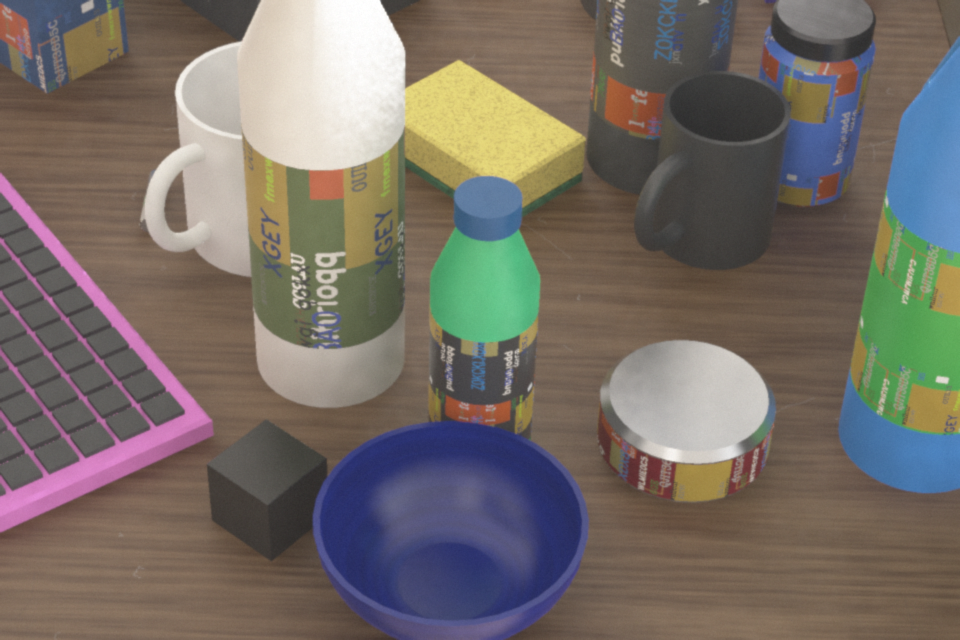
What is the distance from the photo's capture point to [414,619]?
848 millimetres

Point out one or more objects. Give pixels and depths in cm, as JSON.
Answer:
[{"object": "can", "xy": [685, 421], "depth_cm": 95.6}, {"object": "mug", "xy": [715, 177], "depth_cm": 105.2}]

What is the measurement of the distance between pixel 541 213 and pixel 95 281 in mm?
249

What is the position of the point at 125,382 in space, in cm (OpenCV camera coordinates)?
(-17.5, 3.1, 99.2)

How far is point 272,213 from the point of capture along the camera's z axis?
933mm

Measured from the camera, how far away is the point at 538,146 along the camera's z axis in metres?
1.12

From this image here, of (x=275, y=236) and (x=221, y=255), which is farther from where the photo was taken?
(x=221, y=255)

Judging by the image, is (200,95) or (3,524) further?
(200,95)

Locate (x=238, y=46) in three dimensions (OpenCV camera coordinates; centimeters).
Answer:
(-13.0, -14.7, 108.0)

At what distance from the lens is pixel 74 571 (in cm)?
92.3

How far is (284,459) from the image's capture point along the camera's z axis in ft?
3.04

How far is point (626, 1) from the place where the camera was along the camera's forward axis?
1065mm

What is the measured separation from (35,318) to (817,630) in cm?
42.1

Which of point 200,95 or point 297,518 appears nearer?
point 297,518

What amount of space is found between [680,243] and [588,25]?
0.763ft

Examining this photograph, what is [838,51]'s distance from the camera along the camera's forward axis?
1062mm

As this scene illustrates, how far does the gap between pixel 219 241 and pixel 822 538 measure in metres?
0.35

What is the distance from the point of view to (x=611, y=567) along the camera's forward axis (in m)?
0.93
